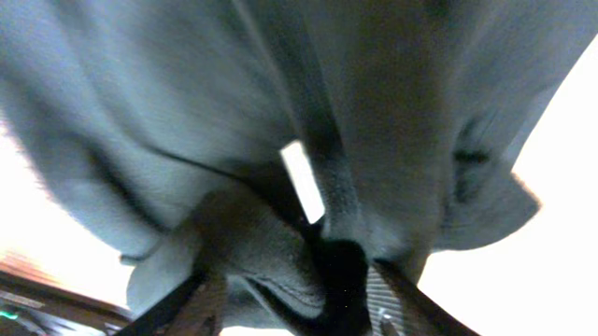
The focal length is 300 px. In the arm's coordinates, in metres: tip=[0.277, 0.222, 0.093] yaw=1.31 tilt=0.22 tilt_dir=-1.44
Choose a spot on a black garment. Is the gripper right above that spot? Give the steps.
Black garment: pixel (436, 119)
Going straight down, the gripper lands at: (328, 156)
Error right in the image: about 0.048 m
Error up in the image: about 0.030 m
Image right, in the arm's axes = (cos(yaw), sin(yaw)) = (cos(1.31), sin(1.31)) = (0.258, 0.966)
Image up, in the arm's axes = (-sin(yaw), cos(yaw)) = (-0.966, 0.258)
Move = error right * image right + error up * image up = 0.048 * (0.258, 0.966) + 0.030 * (-0.966, 0.258) = (-0.017, 0.054) m
New position = tip + move = (0.277, 0.222) + (-0.017, 0.054) = (0.260, 0.276) m
Length of the move = sqrt((-0.017)^2 + 0.054^2) = 0.057 m
Lined up (within 0.02 m)? 0.057 >= 0.02, so no
